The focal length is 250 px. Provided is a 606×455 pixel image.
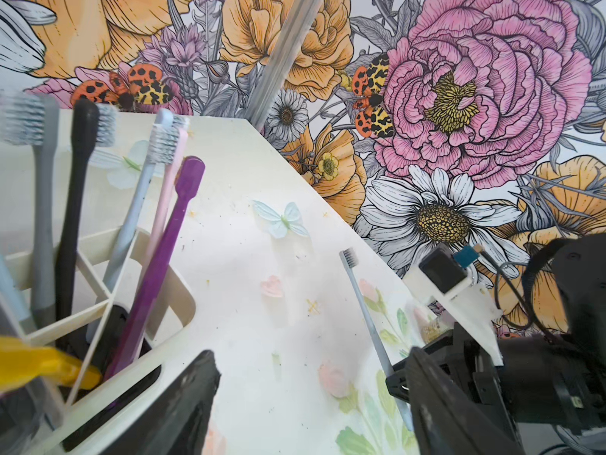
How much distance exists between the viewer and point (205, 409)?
0.294 ft

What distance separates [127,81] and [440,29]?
1.822 feet

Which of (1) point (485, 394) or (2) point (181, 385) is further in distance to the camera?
(1) point (485, 394)

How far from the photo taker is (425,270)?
0.729ft

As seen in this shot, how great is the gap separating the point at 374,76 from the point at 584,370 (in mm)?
541

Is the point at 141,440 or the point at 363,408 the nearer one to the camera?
the point at 141,440

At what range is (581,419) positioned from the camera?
0.563ft

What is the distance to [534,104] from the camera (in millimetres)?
418

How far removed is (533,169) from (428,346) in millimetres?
408

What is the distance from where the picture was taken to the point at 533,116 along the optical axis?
1.390ft

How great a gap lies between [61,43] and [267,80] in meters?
0.40

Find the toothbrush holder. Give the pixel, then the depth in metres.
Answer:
(178, 284), 0.174 metres

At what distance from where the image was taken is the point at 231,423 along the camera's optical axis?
0.774 feet

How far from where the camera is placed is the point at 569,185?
16.74 inches

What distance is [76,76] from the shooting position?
365mm

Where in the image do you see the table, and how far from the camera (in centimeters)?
[257, 244], 39.7 centimeters

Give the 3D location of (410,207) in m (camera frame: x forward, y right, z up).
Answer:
(0.576, 0.249, 0.043)

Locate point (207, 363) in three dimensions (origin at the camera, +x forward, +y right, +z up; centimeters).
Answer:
(9.1, -3.3, -4.4)

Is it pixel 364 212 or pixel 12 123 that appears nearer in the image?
pixel 12 123
